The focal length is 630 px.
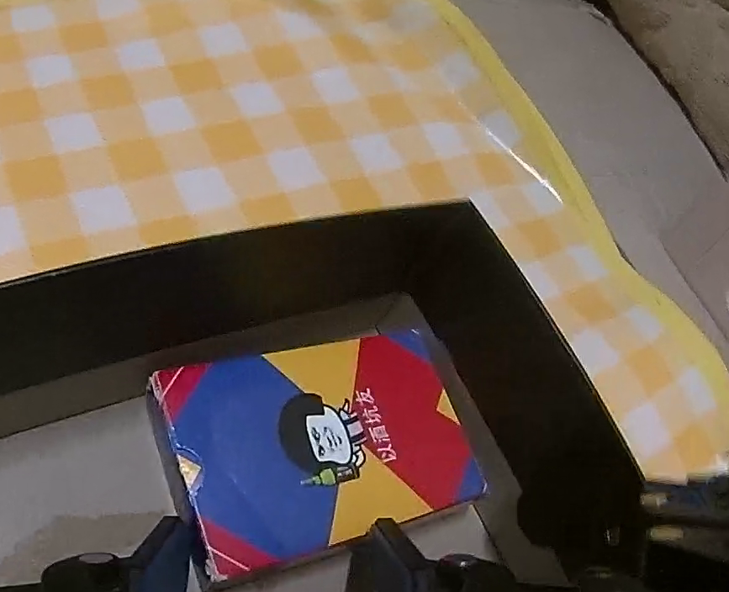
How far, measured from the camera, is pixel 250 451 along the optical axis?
0.529ft

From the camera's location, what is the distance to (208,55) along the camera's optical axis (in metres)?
0.263

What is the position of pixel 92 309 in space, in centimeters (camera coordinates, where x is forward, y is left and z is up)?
(13.3, 6.2, -0.2)

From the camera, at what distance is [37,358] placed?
135mm

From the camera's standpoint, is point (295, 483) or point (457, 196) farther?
point (457, 196)

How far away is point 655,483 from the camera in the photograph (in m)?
0.148

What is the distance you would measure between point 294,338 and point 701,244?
1.045 feet

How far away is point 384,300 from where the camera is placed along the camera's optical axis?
20.6 centimetres

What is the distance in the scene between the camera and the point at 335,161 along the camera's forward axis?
0.260m

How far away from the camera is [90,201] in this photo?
20.5 centimetres

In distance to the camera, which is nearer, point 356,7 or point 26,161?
point 26,161

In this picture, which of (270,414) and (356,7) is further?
(356,7)

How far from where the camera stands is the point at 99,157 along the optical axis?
21.6 cm

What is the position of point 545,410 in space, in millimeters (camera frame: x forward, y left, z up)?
(174, -53, -32)

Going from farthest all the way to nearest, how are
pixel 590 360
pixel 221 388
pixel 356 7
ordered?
pixel 356 7 → pixel 590 360 → pixel 221 388

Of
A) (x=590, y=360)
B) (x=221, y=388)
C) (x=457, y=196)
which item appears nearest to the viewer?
(x=221, y=388)

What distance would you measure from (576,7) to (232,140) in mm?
498

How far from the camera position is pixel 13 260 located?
181 mm

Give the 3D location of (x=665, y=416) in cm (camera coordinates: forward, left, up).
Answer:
(23.7, -12.7, -4.5)

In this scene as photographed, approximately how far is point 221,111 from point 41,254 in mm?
101

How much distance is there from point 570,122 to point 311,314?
31.0cm

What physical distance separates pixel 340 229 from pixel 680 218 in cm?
34.0

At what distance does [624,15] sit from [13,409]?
2.134 ft
